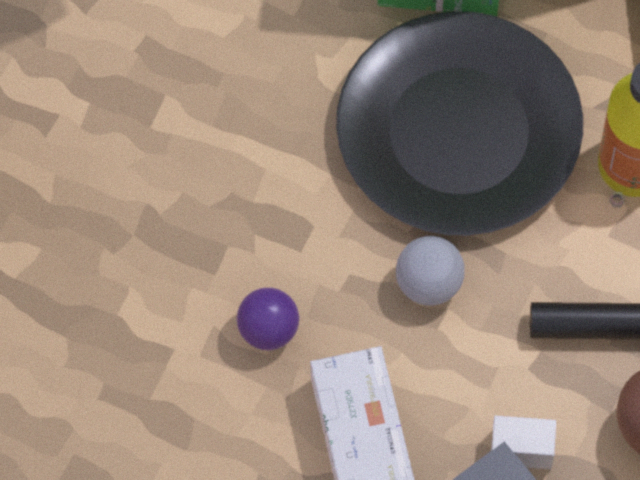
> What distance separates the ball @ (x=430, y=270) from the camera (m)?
about 1.80 m
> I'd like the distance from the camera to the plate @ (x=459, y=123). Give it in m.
about 1.89 m
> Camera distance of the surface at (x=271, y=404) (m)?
about 1.81 m
